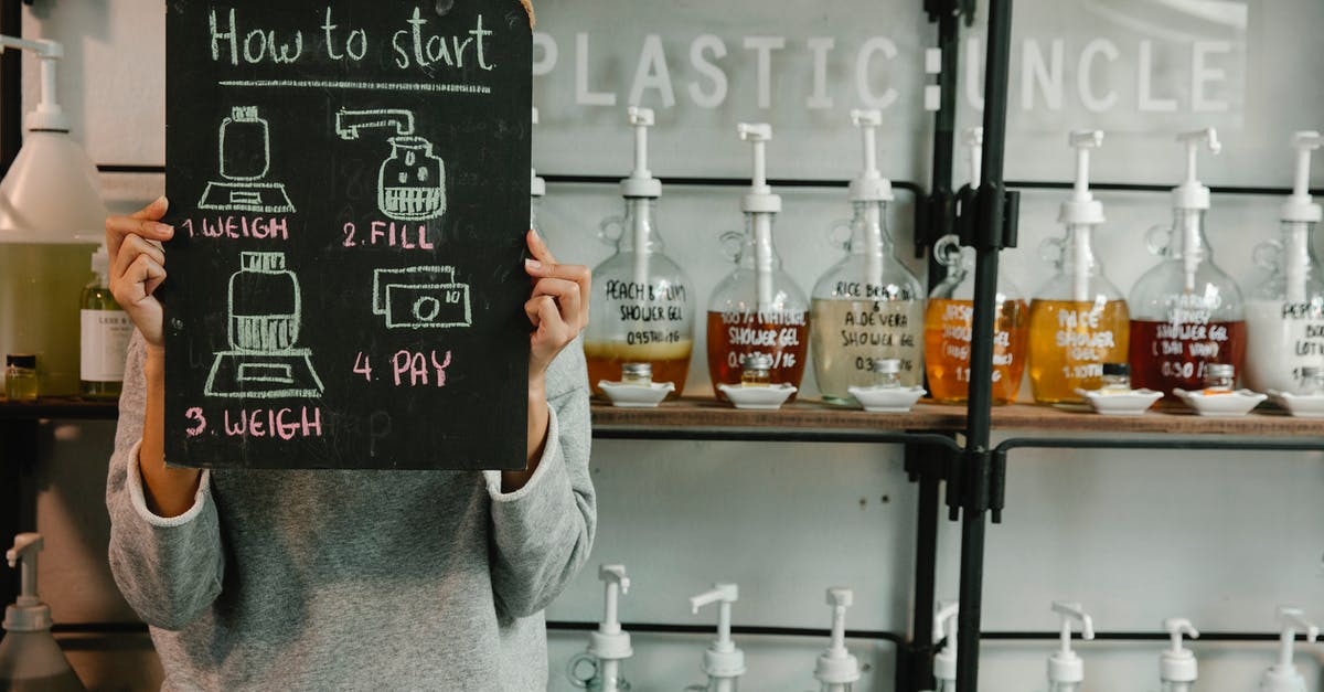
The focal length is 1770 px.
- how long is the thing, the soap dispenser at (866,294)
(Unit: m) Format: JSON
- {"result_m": 0.38}
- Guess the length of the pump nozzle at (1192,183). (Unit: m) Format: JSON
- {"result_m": 0.11}
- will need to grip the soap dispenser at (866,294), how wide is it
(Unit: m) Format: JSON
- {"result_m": 0.14}
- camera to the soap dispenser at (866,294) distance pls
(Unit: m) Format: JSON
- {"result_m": 2.28}
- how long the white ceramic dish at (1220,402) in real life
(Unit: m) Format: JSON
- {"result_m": 0.12}
